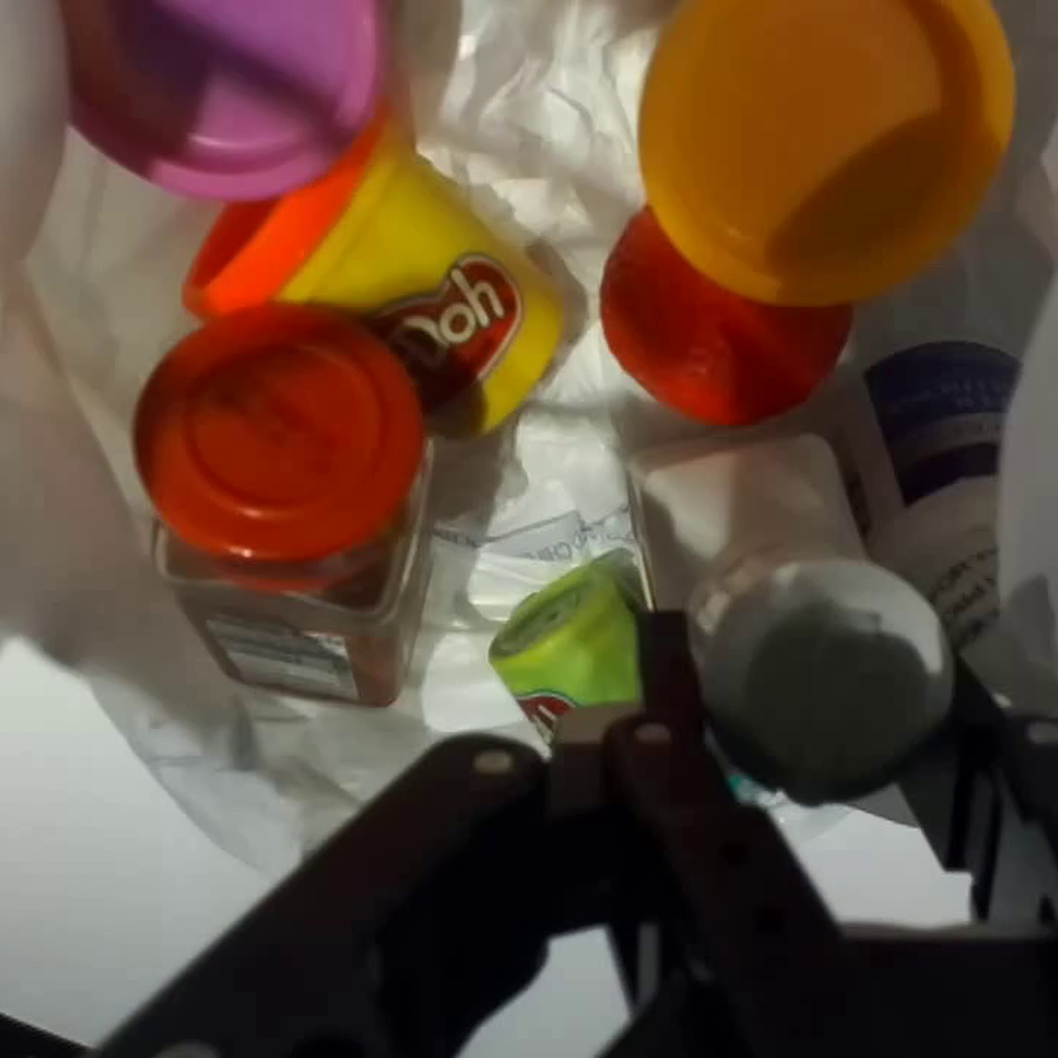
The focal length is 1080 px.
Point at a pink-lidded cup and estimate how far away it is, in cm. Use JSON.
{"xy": [232, 102], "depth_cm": 15.0}
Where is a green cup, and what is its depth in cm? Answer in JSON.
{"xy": [571, 642], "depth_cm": 22.9}
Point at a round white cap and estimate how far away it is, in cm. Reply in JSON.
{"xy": [832, 651], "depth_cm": 13.6}
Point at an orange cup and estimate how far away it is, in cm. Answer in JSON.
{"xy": [824, 140], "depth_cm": 14.9}
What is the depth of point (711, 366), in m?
0.186
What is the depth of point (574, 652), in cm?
22.9
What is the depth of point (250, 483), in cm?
15.7
